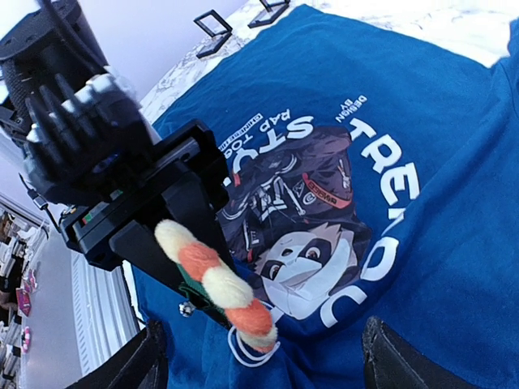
The gripper's remaining advance to be level with the clothing at (341, 117) is 18.1 cm.
In image space, the end effector points at the clothing at (341, 117) after moving up.
The arm's lateral step to align the jaws with the clothing at (341, 117) is 7.3 cm to the right.
